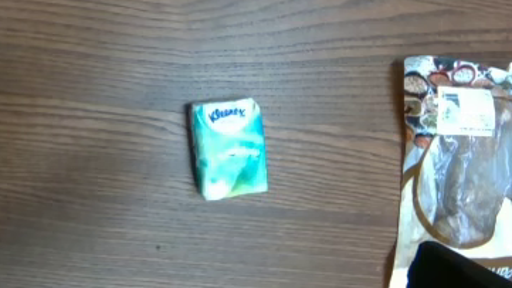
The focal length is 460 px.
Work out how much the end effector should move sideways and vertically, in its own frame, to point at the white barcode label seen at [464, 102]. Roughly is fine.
24 cm right; 11 cm down
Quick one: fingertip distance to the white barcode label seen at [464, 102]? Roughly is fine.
40 cm
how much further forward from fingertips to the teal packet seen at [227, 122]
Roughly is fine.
24 cm
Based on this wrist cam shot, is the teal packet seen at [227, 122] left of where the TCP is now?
No
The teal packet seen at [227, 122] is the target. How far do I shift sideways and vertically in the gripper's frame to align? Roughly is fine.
3 cm right; 10 cm down
